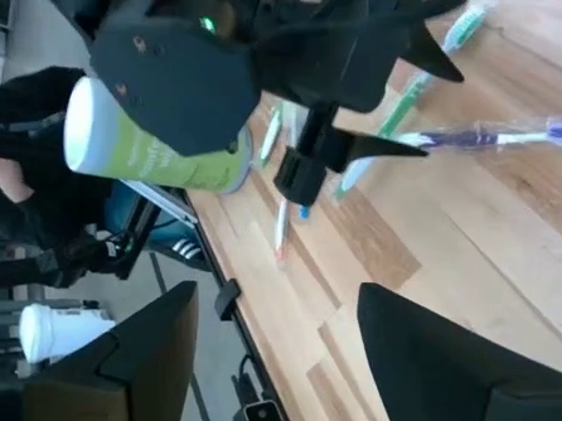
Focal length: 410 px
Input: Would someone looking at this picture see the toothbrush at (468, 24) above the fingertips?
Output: Yes.
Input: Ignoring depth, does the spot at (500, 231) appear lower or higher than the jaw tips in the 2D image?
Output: In the 2D image, the spot at (500, 231) appears higher than the jaw tips.
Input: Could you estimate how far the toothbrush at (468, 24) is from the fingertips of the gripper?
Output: 32.8 centimetres, roughly.
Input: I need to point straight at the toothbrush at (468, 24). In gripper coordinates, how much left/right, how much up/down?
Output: You'd move 17.1 centimetres to the right and 9.4 centimetres up.
